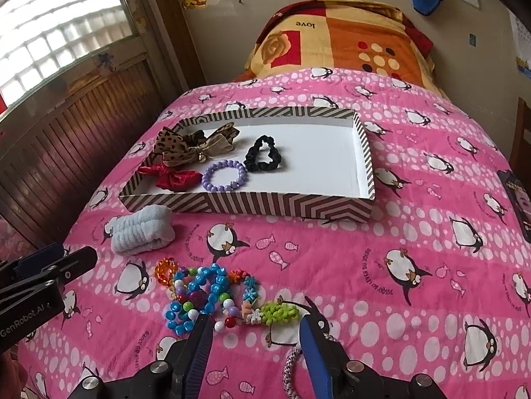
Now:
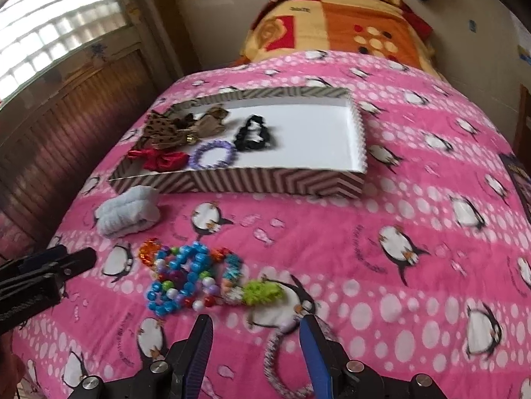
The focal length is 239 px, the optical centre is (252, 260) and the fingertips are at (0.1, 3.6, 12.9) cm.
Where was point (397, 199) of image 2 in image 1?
[402, 222]
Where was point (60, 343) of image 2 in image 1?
[72, 357]
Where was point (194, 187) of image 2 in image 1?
[208, 208]
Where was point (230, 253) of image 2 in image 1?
[247, 275]
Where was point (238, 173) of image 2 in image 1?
[252, 197]
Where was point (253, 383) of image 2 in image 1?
[272, 397]
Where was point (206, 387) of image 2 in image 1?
out of view
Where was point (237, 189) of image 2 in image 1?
[251, 211]
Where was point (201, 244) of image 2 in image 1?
[219, 266]
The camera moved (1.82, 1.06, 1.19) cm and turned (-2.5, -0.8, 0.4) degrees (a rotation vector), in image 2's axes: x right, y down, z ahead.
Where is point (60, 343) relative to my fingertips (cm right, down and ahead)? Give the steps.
Same point in image 1: (72, 357)
Lens distortion: too large to triangulate
Estimated depth ≈ 20.8 cm
Right of the camera ≈ -23.3 cm
Down from the camera ≈ 10.0 cm
Offset = (right, down, depth) - fingertips = (-23.3, 10.0, 20.8) - (0.1, 3.6, 12.9) = (-23.4, 6.4, 7.9) cm
Between the fingers? no
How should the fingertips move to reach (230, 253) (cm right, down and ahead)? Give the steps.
Same point in image 1: (247, 275)
Lens distortion: small
Corrected for the turn = (247, 275) rotated by (2.5, 0.8, -0.4) degrees = (250, 265)
Parallax in x = 250 - 230 = 20 px
Pixels from centre = 250 - 252 = -2 px
Depth = (focal length * move right - pixels from centre * move ahead) / parallax = (239 * 1.82 - (-2) * 1.19) / 20 = (434.98 - (-2.38)) / 20 = 437.36 / 20 = 21.9 cm
Right of the camera = (x - centre x) * depth / focal length = (230 - 252) * 21.9 / 239 = -2.0 cm
Down from the camera = (y - centre y) * depth / focal length = (253 - 260) * 21.9 / 239 = -0.6 cm
Offset = (right, down, depth) - fingertips = (-2.0, -0.6, 21.9) - (0.1, 3.6, 12.9) = (-2.1, -4.2, 9.0) cm
Between the fingers? no
